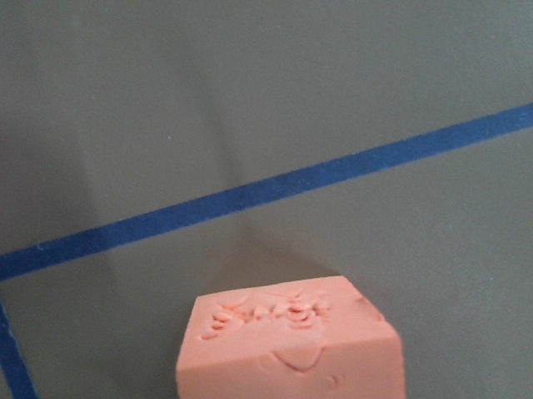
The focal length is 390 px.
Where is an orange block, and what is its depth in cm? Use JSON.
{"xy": [304, 338], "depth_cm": 10.8}
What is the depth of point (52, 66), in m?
0.14
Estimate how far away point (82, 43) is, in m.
0.14
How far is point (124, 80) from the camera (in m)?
0.15
